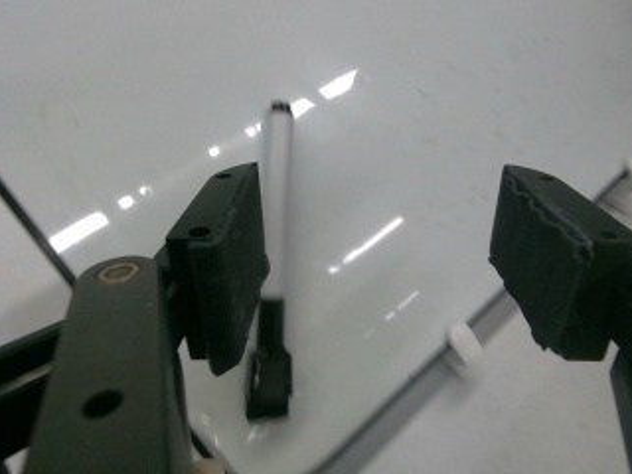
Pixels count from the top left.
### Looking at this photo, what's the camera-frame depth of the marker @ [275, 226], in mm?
171 mm

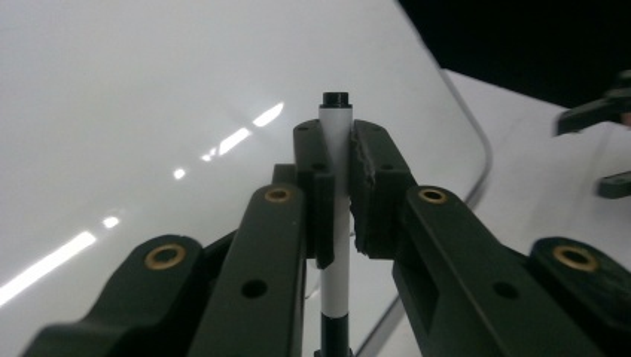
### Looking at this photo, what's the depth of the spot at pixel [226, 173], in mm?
198 mm

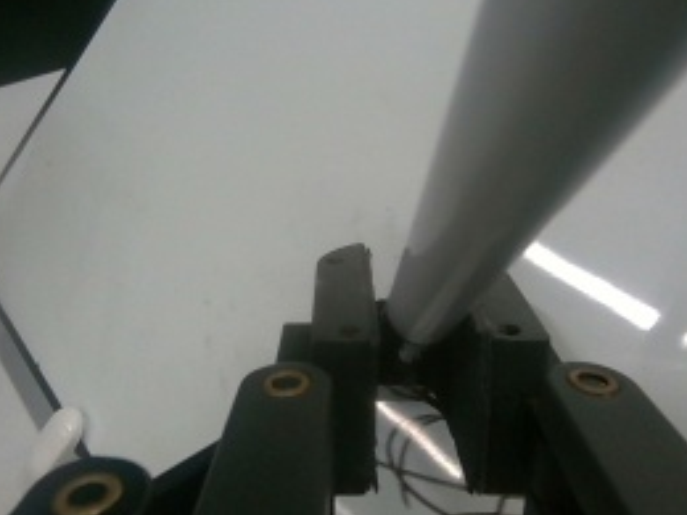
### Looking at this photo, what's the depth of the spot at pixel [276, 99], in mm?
162 mm

